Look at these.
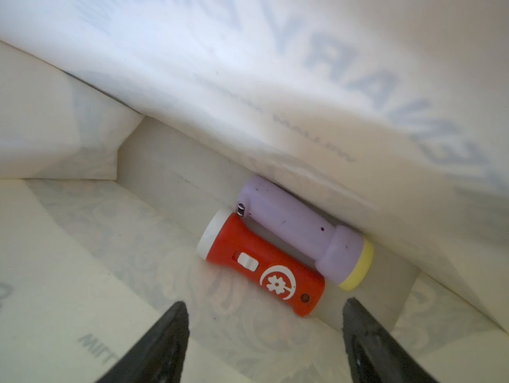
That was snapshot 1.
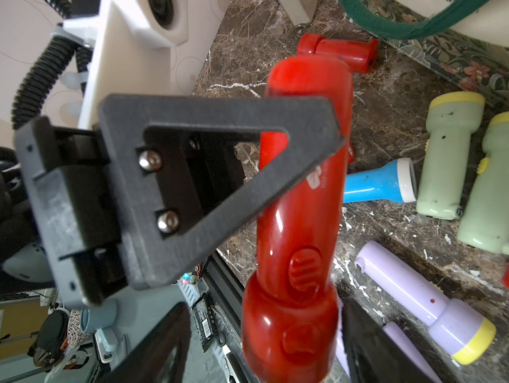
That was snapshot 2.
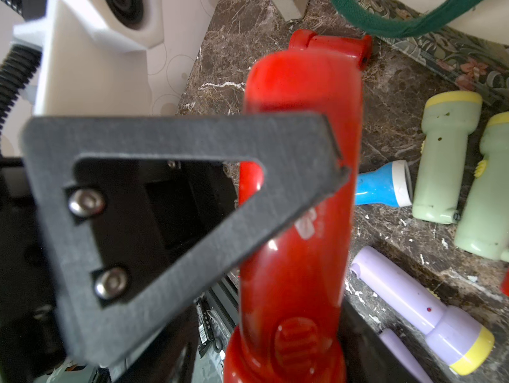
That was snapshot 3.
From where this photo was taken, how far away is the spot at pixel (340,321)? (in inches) 3.2 in.
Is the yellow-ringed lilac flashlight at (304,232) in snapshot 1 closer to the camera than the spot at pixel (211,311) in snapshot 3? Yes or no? Yes.
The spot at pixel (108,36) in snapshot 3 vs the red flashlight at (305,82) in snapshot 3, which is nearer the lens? The red flashlight at (305,82) in snapshot 3.
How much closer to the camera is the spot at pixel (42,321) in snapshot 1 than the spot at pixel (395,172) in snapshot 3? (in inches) 3.9 in.
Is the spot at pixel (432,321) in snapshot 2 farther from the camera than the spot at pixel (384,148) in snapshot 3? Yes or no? No.
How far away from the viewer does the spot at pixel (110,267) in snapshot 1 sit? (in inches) 6.2 in.
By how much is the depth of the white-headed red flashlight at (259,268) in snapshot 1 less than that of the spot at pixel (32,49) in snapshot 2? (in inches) 10.5 in.
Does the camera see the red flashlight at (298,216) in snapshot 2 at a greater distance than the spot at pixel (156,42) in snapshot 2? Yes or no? No.
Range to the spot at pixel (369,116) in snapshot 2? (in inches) 11.8 in.
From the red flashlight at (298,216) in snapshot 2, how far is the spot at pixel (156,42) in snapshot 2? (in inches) 4.4 in.
